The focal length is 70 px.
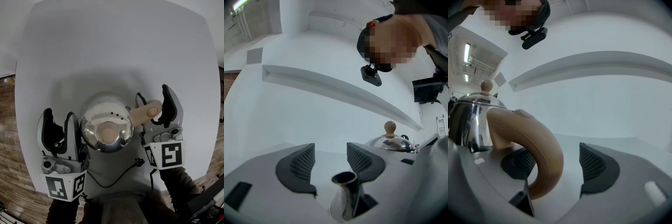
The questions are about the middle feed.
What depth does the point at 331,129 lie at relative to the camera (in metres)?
0.671

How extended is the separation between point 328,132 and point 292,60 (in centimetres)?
91.2

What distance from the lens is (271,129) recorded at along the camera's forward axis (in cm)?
48.0

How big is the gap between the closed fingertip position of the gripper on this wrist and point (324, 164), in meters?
0.342

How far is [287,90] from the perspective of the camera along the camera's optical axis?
621 millimetres

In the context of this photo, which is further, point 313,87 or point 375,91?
point 375,91

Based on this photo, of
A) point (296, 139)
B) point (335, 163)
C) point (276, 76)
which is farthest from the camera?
point (276, 76)

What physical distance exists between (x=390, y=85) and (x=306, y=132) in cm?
158.3

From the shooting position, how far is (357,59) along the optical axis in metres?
0.934

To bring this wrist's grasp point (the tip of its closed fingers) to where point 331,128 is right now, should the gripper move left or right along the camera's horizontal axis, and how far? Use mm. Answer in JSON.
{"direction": "left", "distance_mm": 51}

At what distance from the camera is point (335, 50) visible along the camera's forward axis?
84.2 centimetres

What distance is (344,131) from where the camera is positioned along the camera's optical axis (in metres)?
0.710

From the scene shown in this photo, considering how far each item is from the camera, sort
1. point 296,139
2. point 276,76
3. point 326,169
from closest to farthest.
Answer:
1. point 326,169
2. point 296,139
3. point 276,76

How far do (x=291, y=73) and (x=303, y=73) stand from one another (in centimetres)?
17.2

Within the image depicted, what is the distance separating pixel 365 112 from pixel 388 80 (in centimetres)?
96.9

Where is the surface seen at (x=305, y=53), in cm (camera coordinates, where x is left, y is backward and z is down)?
(38.6, -65.0, -78.3)

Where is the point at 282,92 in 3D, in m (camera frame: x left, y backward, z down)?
(0.591, -0.597, -0.216)

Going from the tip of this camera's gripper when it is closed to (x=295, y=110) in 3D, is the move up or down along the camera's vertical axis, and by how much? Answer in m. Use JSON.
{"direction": "up", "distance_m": 0.070}

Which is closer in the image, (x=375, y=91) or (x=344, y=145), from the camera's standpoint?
(x=344, y=145)

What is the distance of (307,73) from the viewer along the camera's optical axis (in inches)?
24.43

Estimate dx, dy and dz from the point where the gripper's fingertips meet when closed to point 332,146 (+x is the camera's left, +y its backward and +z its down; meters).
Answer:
(0.034, -0.521, 0.303)

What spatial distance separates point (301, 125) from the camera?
1.931ft

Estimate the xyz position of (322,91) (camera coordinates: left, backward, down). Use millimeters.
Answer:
(159, -744, -244)

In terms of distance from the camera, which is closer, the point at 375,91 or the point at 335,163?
the point at 335,163

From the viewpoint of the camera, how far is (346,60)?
0.819 metres

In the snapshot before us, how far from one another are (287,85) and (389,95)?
1.461 m

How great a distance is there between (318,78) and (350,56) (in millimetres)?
744
